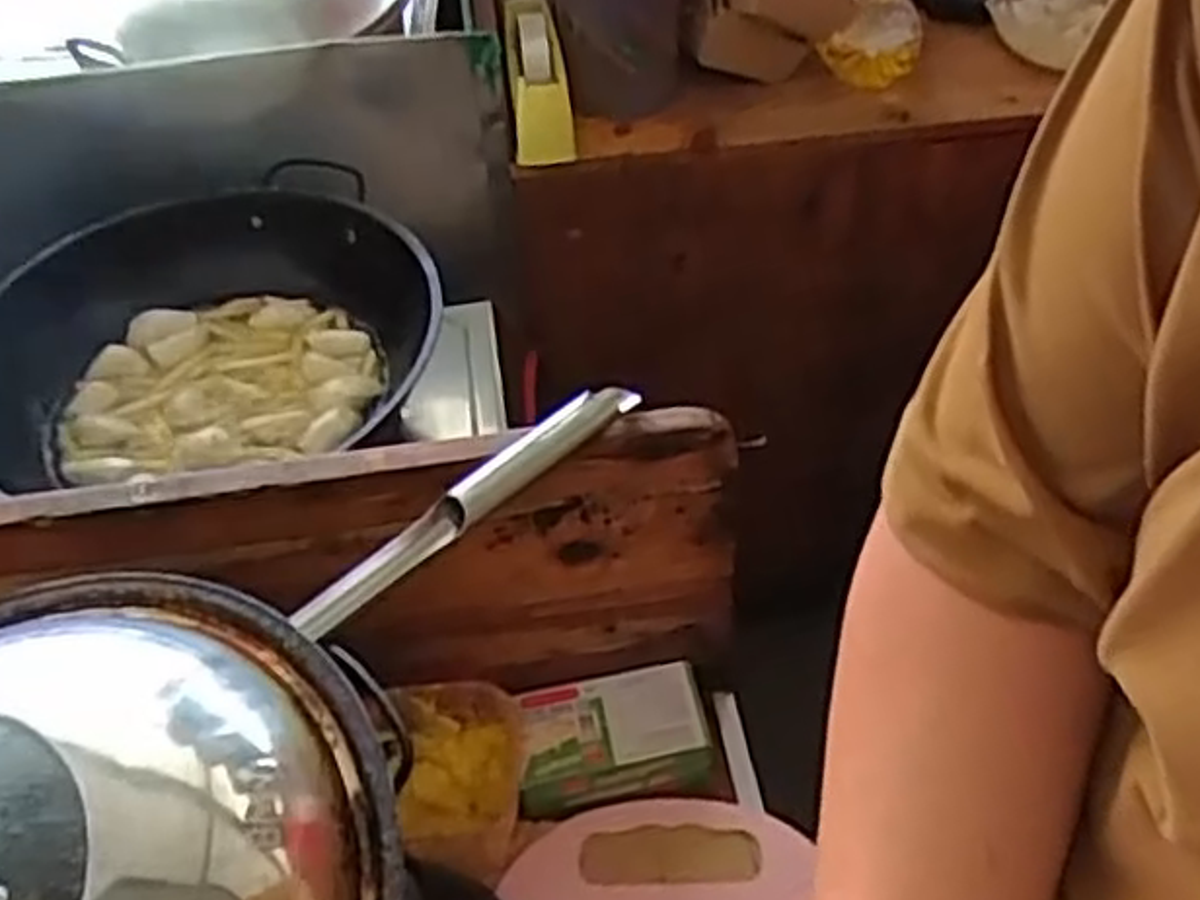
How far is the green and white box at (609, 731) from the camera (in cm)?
73.0
